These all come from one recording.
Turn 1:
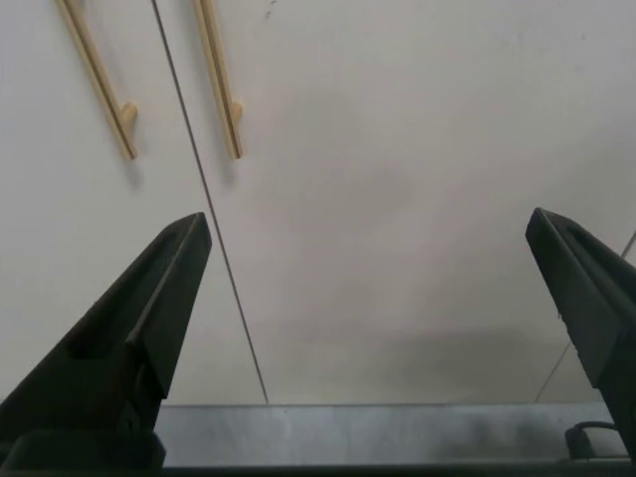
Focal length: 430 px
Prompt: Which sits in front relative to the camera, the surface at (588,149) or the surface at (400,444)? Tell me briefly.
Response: The surface at (588,149), I think.

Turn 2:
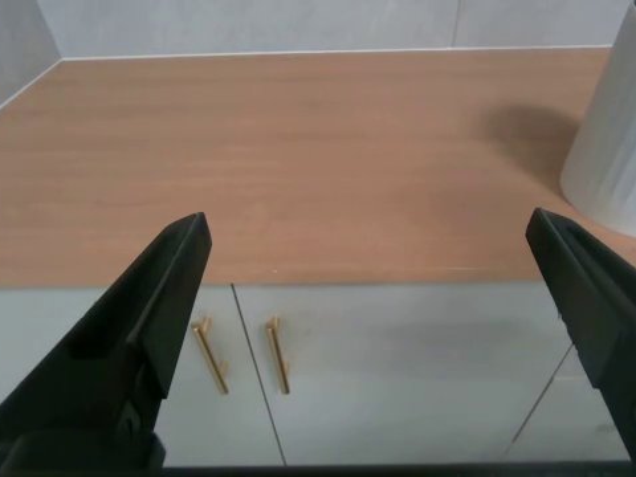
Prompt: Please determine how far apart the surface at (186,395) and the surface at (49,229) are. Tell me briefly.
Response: Roughly 11.4 inches.

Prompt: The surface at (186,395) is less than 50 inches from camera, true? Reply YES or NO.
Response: YES

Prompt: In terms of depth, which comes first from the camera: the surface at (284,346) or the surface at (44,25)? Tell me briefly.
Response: Going with the surface at (284,346).

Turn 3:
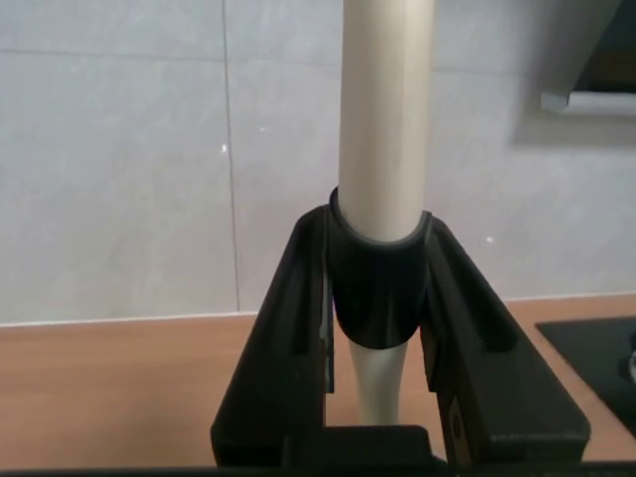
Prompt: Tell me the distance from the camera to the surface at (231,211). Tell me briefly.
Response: Close to 26.0 inches.

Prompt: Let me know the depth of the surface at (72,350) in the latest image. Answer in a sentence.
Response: That's 23.8 inches.

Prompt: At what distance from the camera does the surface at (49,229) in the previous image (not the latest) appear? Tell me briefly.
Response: Around 18.8 inches.

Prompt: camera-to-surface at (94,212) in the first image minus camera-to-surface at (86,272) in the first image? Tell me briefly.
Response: -2.3 inches.

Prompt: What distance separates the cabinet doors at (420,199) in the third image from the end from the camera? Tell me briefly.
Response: Looks like 14.2 inches.

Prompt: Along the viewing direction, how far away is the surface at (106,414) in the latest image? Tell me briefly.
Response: Roughly 20.3 inches.

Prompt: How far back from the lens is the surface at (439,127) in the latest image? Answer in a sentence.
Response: I'd say 25.2 inches.

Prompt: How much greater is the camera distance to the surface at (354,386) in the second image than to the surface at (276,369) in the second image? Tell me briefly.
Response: Estimated 3.1 inches.

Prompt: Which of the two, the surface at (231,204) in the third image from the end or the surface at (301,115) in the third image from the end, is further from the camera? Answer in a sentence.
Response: I'd go with the surface at (231,204) in the third image from the end.

